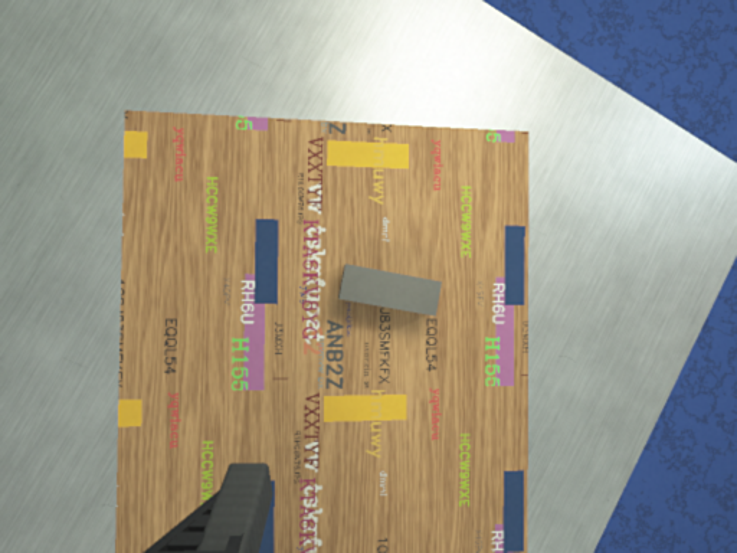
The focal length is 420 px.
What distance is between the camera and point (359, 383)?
15.60 inches

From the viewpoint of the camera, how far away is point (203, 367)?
0.381 meters

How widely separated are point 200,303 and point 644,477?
1.479 metres

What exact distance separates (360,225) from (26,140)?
30.0cm

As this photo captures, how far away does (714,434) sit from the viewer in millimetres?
1329

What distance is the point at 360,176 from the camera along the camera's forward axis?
0.400 metres

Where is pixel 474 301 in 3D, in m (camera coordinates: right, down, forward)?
(0.102, 0.024, 0.410)

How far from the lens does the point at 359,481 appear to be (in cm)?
39.5

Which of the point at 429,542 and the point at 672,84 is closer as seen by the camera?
the point at 429,542

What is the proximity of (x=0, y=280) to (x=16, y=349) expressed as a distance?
2.40 inches

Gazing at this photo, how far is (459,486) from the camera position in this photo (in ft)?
1.329

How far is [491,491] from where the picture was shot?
1.340ft

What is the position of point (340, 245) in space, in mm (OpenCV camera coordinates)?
(-26, -29, 397)

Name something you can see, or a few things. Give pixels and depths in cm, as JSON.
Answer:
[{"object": "block", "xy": [389, 290], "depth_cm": 37.5}]

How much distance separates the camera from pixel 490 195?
413 millimetres

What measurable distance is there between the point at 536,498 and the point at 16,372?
1.601ft

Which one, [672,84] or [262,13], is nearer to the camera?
[262,13]

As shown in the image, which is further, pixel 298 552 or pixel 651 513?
pixel 651 513
